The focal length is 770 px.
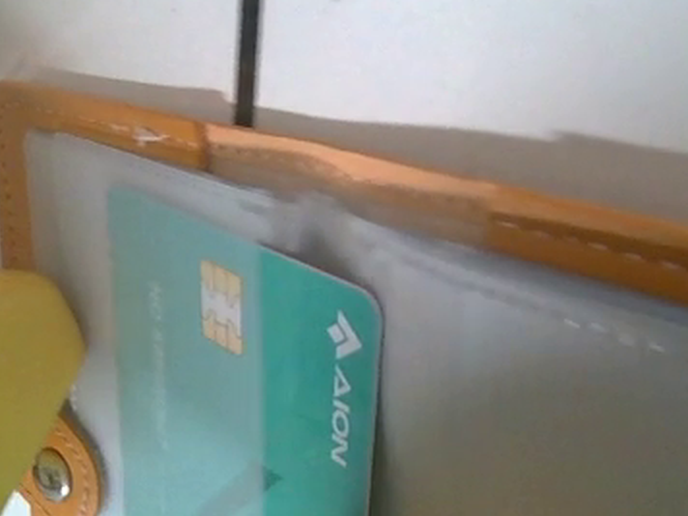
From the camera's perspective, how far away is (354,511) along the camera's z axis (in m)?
0.091

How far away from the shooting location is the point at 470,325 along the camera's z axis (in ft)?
0.250

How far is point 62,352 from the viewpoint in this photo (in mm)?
122

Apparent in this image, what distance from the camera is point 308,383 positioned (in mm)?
92

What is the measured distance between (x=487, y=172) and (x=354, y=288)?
0.019m

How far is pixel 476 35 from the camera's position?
76 mm

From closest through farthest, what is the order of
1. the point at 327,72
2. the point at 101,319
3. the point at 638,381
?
the point at 638,381
the point at 327,72
the point at 101,319

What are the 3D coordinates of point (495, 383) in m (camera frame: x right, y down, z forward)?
(0.015, 0.013, 0.076)

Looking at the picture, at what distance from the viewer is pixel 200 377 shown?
107mm

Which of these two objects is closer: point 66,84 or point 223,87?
point 223,87

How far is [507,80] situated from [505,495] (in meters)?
0.042

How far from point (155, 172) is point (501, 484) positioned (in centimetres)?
6.2

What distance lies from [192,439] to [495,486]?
1.98 inches

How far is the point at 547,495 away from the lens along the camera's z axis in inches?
2.96

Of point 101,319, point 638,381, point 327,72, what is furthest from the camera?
point 101,319

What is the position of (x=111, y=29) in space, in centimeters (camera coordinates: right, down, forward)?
(-3.4, -3.3, 11.3)

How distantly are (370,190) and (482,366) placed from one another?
0.074 ft

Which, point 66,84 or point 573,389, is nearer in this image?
point 573,389

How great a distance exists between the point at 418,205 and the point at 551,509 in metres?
0.034

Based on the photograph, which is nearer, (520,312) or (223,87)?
(520,312)

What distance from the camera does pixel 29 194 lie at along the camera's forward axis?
0.429 ft

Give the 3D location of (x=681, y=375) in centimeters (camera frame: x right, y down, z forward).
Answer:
(2.9, 1.0, 6.5)

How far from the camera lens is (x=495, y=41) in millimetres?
75
